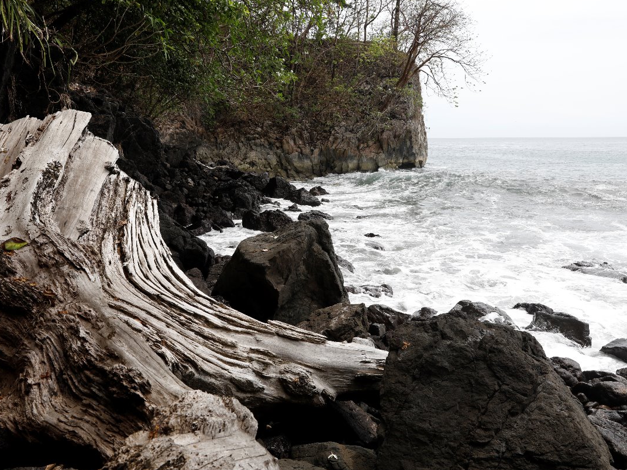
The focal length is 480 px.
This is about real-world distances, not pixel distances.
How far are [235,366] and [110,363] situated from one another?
604 mm

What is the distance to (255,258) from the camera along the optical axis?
4623 millimetres

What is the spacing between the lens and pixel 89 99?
7825mm

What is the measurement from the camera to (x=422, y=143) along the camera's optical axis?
2477 cm

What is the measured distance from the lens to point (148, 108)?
1303 centimetres

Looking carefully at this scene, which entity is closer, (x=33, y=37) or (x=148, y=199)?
(x=148, y=199)

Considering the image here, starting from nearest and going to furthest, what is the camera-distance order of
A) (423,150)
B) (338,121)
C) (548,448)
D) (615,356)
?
1. (548,448)
2. (615,356)
3. (338,121)
4. (423,150)

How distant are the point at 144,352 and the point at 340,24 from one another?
20409mm

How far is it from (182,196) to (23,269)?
24.9 feet

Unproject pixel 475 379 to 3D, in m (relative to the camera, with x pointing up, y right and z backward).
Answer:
(-0.75, 0.84, -2.48)

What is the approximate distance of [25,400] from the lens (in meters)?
2.01

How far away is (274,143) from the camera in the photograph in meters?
19.4

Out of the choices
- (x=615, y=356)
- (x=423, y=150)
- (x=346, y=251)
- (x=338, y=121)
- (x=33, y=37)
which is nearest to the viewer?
(x=615, y=356)

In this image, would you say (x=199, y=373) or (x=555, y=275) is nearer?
(x=199, y=373)

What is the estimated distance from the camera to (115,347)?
2.18m

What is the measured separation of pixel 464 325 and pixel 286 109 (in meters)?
17.9

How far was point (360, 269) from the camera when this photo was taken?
7.10 m

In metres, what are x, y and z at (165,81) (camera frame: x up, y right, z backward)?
(3.46, -3.34, -10.67)

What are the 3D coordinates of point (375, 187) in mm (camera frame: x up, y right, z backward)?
(1726, 2228, -17190)

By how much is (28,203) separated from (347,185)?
591 inches

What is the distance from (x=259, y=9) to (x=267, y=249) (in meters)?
5.92

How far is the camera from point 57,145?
3.97 metres

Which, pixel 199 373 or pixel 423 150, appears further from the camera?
pixel 423 150
